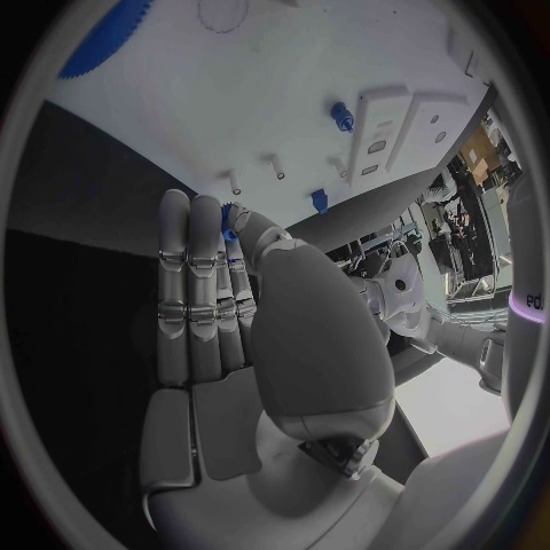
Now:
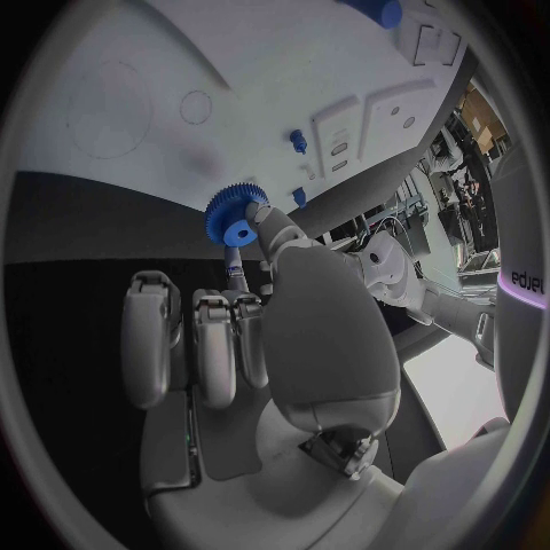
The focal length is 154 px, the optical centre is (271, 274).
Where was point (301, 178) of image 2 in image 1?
[328, 175]
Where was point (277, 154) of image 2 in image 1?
[311, 130]
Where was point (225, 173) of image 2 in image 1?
[239, 136]
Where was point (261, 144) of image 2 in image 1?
[297, 107]
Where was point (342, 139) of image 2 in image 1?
[383, 134]
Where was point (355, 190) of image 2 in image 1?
[369, 207]
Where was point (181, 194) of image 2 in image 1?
[171, 155]
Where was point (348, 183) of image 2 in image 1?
[366, 198]
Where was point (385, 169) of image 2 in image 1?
[401, 187]
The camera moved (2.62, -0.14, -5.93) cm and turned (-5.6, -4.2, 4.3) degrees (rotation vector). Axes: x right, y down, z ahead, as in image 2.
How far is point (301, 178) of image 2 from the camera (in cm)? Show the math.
Match in image 1: (328, 175)
Lens distortion: too large to triangulate
Estimated depth ≈ 21.2 cm
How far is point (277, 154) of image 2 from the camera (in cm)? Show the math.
Match in image 1: (311, 130)
Lens distortion: too large to triangulate
Estimated depth ≈ 15.2 cm
